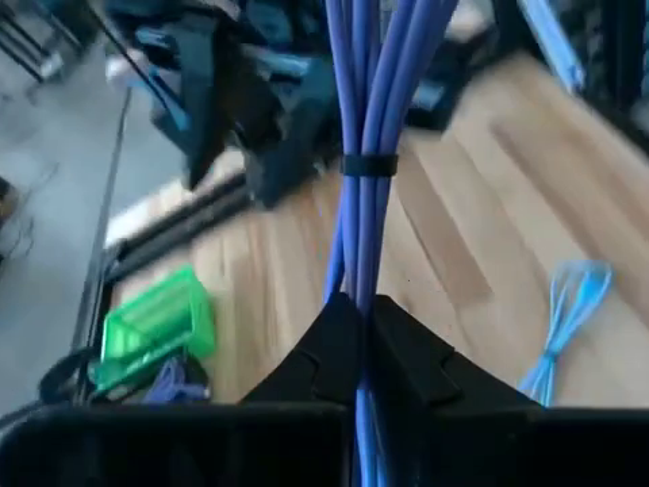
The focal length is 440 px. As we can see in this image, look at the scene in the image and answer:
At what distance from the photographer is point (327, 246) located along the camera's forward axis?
0.56 meters

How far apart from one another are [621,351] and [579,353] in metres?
0.03

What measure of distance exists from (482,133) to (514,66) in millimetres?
118

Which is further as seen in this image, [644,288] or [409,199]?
[409,199]

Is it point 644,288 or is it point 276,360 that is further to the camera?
point 276,360

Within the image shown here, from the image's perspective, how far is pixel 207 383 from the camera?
52.7 centimetres

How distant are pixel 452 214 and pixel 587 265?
0.15 m

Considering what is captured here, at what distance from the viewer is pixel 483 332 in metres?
0.41

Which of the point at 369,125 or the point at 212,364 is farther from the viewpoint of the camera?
the point at 212,364

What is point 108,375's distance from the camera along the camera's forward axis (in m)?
0.57

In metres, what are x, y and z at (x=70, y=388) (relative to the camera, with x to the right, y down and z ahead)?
(-0.376, 0.215, 0.641)

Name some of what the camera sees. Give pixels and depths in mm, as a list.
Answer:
- wooden bench (457, 230): 480 mm

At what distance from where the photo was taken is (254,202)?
2.261 feet

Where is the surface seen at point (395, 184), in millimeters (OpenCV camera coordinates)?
(91, -75, 564)

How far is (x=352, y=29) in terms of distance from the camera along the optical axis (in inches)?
3.40

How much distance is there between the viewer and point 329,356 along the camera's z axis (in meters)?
0.07

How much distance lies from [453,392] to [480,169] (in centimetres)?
49.0

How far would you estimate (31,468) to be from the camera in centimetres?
3.5
